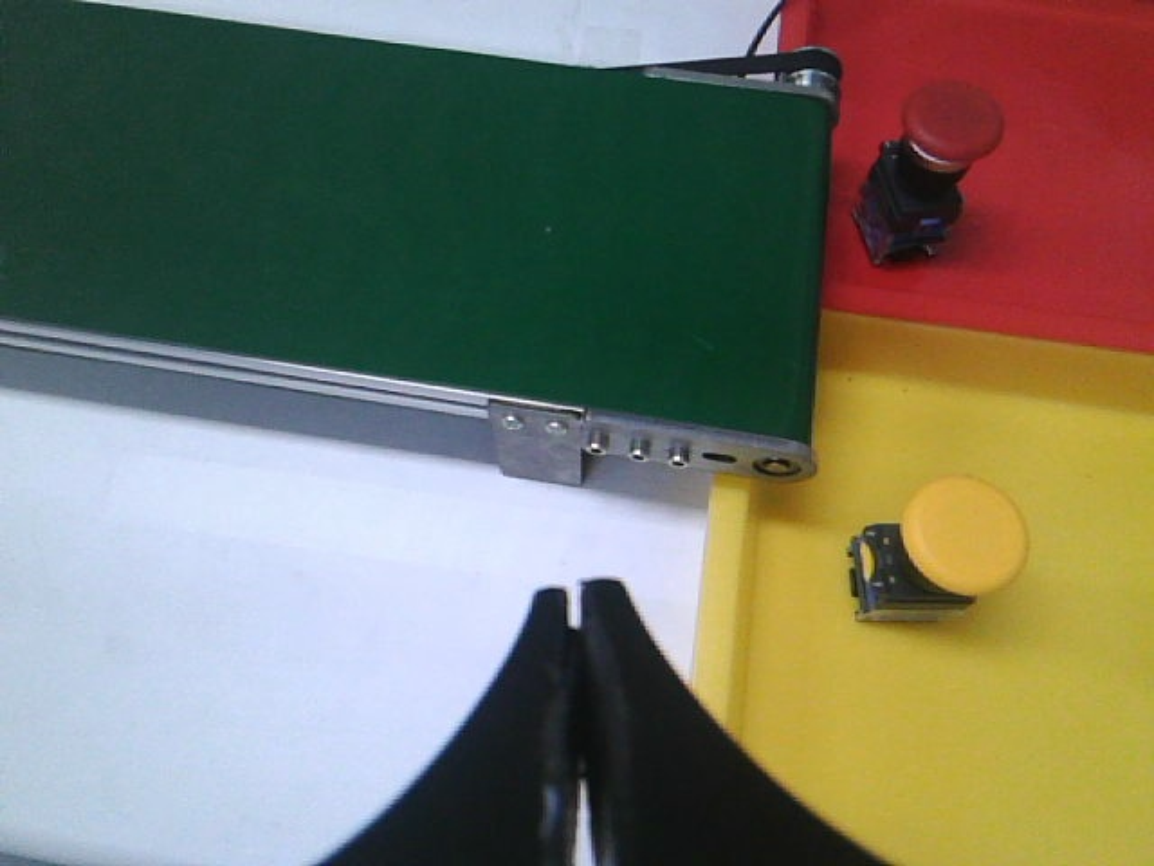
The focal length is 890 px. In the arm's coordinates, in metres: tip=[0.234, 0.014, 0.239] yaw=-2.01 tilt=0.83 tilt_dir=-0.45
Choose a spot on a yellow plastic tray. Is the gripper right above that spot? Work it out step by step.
Yellow plastic tray: pixel (938, 760)
Where the gripper would land: (587, 792)
Gap right in the image ≈ 0.126 m
Gap up in the image ≈ 0.009 m
Image right, in the arm's axes = (cos(yaw), sin(yaw)) = (cos(-2.01), sin(-2.01)) = (-0.425, -0.905)
Image up, in the arm's axes = (-sin(yaw), cos(yaw)) = (0.905, -0.425)
Move = gap right · image right + gap up · image up = 0.126 · (-0.425, -0.905) + 0.009 · (0.905, -0.425) = (-0.045, -0.118) m
New position = tip + move = (0.234, 0.014) + (-0.045, -0.118) = (0.189, -0.104) m
Distance to move = √((-0.045)² + (-0.118)²) = 0.126 m
Lined up (within 0.02 m)? 0.126 ≥ 0.02, so no
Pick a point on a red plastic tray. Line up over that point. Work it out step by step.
Red plastic tray: pixel (1064, 233)
Where the gripper would land: (587, 792)
Gap right in the image ≈ 0.224 m
Gap up in the image ≈ 0.234 m
Image right, in the arm's axes = (cos(yaw), sin(yaw)) = (cos(-2.01), sin(-2.01)) = (-0.425, -0.905)
Image up, in the arm's axes = (-sin(yaw), cos(yaw)) = (0.905, -0.425)
Move = gap right · image right + gap up · image up = 0.224 · (-0.425, -0.905) + 0.234 · (0.905, -0.425) = (0.117, -0.302) m
New position = tip + move = (0.234, 0.014) + (0.117, -0.302) = (0.351, -0.288) m
Distance to move = √(0.117² + (-0.302)²) = 0.324 m
Lined up already (within 0.02 m)? 0.324 ≥ 0.02, so no
